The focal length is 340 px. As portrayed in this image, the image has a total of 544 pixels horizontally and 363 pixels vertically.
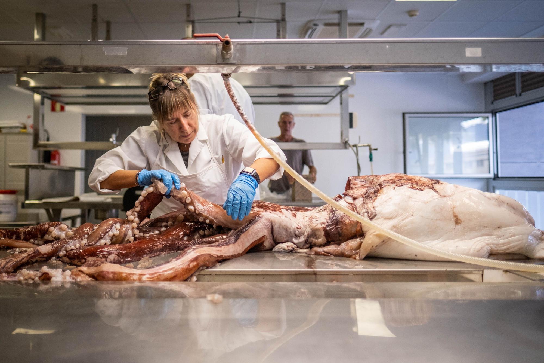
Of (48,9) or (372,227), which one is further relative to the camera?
(48,9)

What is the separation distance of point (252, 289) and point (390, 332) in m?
0.44

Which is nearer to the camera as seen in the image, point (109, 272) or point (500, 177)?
point (109, 272)

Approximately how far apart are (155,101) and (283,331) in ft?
5.18

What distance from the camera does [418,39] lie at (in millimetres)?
1263

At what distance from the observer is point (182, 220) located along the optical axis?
1775 millimetres

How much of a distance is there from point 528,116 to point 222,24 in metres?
6.32

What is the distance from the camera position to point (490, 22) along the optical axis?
5.30m

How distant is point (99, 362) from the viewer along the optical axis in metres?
0.67

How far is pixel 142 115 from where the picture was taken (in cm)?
634

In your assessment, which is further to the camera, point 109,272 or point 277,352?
point 109,272

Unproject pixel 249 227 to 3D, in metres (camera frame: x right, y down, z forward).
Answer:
(-0.11, 0.22, 1.64)

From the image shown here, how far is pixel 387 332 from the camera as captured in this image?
786mm

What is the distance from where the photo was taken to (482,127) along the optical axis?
7.82 metres

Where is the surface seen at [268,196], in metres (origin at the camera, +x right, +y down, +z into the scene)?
(-0.04, 0.19, 4.41)

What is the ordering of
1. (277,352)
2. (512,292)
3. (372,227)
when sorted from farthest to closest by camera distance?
(372,227) > (512,292) > (277,352)

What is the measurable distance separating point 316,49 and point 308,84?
2487 millimetres

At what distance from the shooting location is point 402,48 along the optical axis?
1.27 m

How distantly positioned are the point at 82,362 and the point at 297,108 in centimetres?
483

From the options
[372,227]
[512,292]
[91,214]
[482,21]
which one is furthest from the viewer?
[91,214]

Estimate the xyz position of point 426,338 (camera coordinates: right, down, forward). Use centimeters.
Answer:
(34, 35, 76)

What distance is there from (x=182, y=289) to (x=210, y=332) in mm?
302

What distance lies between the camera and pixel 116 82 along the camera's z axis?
3.51 metres
